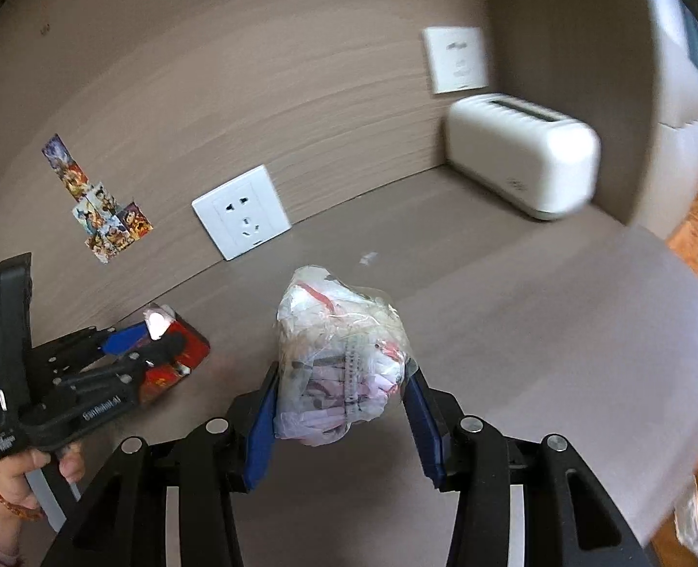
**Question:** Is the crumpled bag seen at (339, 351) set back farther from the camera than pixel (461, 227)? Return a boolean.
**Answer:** False

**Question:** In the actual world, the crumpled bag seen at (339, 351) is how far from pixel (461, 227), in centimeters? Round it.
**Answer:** 23 cm

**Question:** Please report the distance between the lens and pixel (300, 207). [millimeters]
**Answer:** 335 mm

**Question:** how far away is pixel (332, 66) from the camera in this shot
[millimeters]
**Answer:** 241 mm

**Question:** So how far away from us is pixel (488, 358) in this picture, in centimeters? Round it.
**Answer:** 18 cm

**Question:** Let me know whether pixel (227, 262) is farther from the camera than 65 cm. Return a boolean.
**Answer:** False

